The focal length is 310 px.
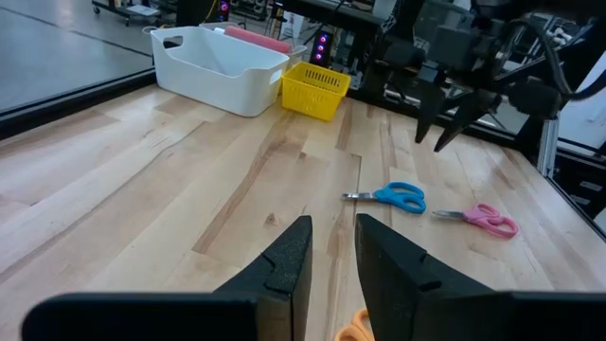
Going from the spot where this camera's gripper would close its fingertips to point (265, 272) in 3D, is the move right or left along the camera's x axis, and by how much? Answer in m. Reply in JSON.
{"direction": "left", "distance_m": 0.019}

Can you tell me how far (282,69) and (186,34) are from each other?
0.190 meters

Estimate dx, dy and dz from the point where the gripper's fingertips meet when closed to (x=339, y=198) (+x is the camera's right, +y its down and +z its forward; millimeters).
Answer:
(30, 10, 256)

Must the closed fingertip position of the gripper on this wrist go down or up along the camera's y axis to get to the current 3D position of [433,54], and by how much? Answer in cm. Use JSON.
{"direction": "up", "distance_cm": 13.8}

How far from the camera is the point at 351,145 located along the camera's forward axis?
49.5cm

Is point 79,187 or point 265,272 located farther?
point 79,187

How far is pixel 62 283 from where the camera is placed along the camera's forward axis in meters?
0.205

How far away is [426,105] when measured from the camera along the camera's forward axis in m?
0.367

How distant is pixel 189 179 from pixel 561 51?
71.3cm

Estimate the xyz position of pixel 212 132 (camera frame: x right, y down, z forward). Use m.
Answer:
(-0.128, -0.057, 0.421)

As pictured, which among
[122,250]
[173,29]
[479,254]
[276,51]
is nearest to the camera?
[122,250]

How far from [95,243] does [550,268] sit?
46.3 centimetres

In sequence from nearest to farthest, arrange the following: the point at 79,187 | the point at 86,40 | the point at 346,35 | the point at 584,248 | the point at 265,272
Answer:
1. the point at 265,272
2. the point at 79,187
3. the point at 584,248
4. the point at 346,35
5. the point at 86,40

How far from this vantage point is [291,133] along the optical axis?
0.478 m

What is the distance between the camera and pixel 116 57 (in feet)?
9.099

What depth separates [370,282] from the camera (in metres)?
0.087

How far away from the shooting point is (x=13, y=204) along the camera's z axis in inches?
9.73

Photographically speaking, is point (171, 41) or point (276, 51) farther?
point (276, 51)

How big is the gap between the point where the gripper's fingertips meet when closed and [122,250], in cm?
20.3

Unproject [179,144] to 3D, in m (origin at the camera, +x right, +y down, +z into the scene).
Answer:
(-0.156, -0.036, 0.377)

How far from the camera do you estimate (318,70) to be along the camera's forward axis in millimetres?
635

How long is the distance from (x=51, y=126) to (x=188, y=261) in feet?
0.823

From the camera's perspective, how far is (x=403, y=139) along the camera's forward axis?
572 mm

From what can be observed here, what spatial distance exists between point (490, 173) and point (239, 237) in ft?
1.547

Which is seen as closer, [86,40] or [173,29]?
[173,29]

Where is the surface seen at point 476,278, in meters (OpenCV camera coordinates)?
(0.173, 0.105, 0.307)

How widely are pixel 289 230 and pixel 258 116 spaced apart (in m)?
0.428
